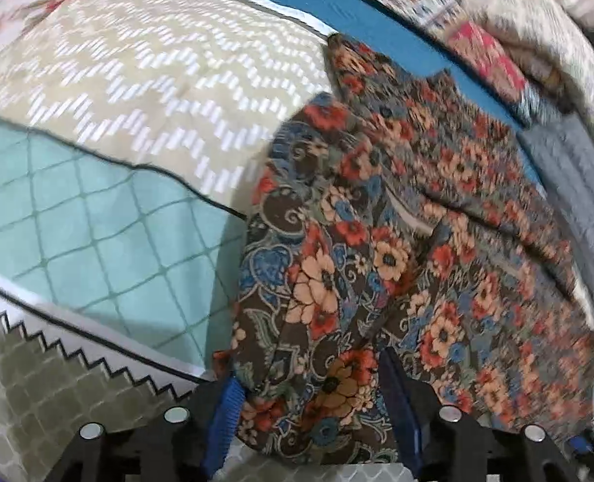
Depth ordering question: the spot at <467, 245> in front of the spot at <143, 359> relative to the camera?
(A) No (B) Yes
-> A
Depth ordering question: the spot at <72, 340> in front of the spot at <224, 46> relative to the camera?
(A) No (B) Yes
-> B
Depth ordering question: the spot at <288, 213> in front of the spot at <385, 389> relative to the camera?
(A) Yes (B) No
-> B
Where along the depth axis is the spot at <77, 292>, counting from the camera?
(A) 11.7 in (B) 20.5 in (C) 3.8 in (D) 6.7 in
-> C
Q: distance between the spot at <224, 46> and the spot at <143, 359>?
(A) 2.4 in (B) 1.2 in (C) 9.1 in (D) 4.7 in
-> C
